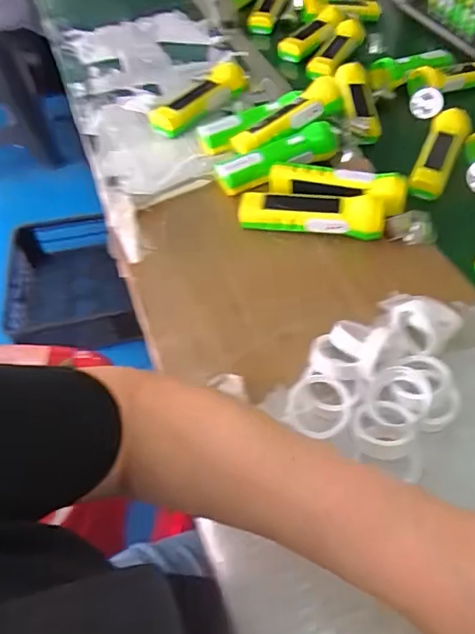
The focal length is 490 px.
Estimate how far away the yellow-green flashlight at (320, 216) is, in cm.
58.8
